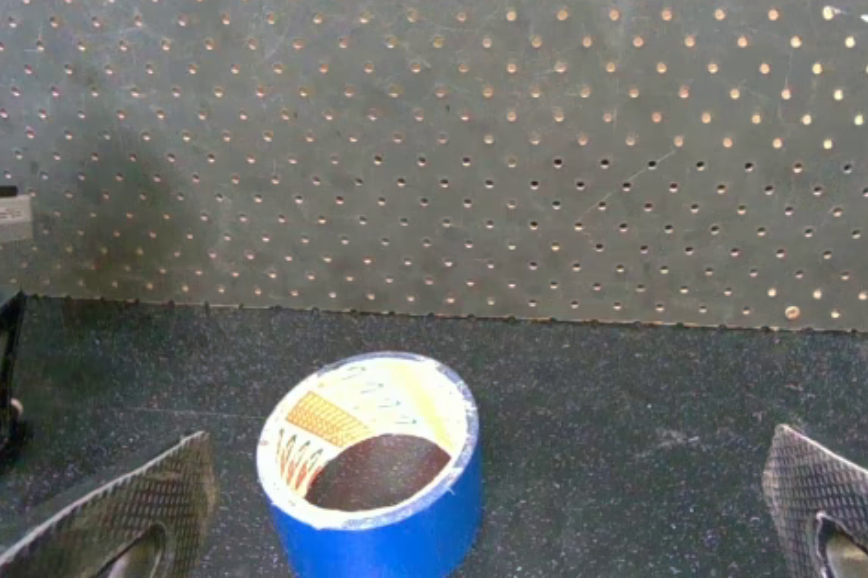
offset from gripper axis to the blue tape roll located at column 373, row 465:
Left 58mm, down 150mm
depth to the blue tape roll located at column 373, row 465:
285mm
